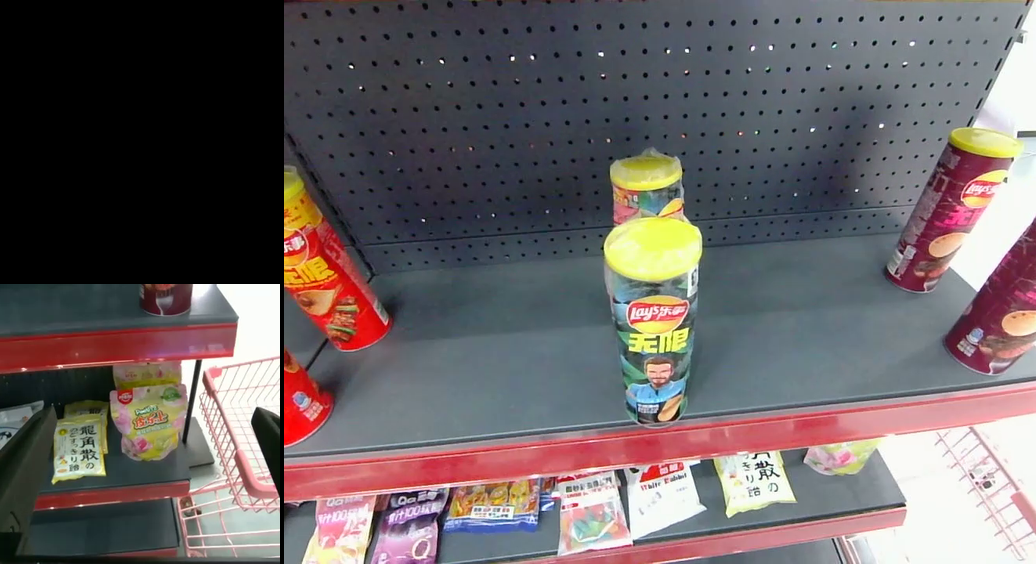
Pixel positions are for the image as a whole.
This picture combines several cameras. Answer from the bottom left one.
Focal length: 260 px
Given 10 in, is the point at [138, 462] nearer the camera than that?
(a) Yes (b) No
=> b
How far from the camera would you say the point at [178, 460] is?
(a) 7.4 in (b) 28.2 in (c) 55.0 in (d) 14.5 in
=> b
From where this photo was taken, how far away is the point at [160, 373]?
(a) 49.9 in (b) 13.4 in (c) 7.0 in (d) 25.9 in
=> d
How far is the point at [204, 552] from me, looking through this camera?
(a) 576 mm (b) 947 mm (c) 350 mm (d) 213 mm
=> b
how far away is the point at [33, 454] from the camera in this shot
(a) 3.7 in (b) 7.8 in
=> a
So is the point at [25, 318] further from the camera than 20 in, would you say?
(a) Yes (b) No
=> b
